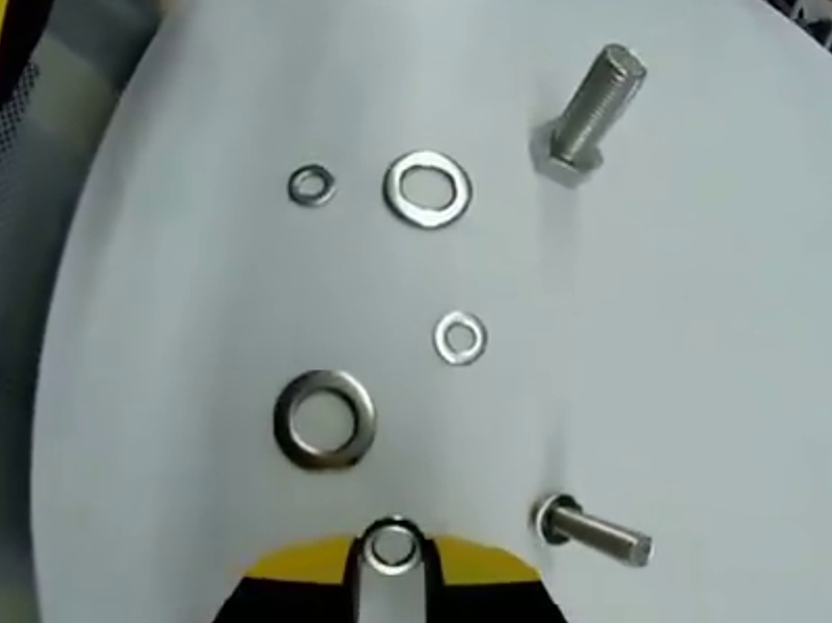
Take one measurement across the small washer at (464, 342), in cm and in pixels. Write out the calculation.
Physical size ≈ 1.9 cm
Edges: (441, 319), (478, 356)
Size in the image = sqrt((478 - 441)^2 + (356 - 319)^2) = 52 px
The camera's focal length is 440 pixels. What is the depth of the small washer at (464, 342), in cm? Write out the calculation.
Depth = focal length * physical size / size in the image = 440 * 1.9 / 52 = 16.1 cm
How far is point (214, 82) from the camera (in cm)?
18.1
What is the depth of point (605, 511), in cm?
14.6
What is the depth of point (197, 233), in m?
0.17
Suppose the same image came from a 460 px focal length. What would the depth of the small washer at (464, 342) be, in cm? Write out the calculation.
Depth = focal length * physical size / size in the image = 460 * 1.9 / 52 = 16.8 cm
